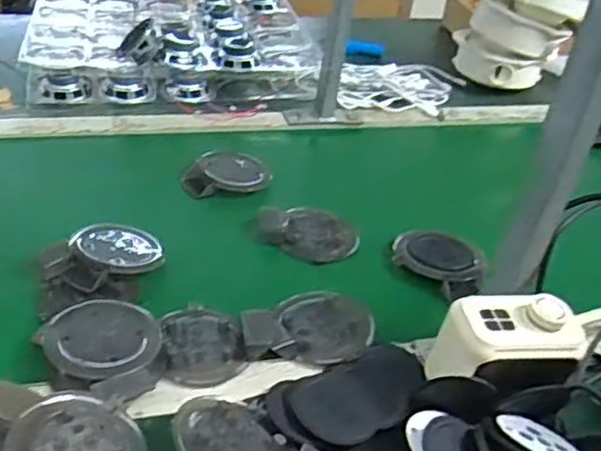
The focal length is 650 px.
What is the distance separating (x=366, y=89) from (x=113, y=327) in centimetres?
61.4

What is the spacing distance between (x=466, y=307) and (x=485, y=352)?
0.115 ft

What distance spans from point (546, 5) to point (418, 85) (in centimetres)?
20.5

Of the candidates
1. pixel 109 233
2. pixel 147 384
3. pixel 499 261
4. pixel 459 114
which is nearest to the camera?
pixel 147 384

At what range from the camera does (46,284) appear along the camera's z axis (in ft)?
1.855

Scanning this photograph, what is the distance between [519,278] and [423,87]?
1.844ft

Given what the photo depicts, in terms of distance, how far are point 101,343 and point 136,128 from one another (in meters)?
0.394

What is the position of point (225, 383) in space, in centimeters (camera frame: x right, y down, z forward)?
(-5.8, 12.1, 51.0)

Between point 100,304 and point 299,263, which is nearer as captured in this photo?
point 100,304

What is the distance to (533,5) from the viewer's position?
3.138 feet

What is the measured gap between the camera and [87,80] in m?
0.864

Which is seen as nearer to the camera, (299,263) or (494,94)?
(299,263)

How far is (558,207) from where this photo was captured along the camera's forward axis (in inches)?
19.03

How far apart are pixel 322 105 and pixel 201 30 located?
0.258 metres

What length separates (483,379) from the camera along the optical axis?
0.481 m

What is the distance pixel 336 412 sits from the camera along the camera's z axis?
495 mm

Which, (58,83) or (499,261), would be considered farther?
(58,83)

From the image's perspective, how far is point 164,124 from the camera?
83.0 centimetres

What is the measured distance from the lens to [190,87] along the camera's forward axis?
0.896 meters

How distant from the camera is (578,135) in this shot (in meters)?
0.452

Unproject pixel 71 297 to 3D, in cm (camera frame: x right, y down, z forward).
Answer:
(-20.0, 6.3, 55.9)

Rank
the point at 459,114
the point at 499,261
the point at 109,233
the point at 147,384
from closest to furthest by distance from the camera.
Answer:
the point at 147,384
the point at 499,261
the point at 109,233
the point at 459,114

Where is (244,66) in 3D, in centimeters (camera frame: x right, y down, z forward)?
(-8.0, -22.6, 91.4)
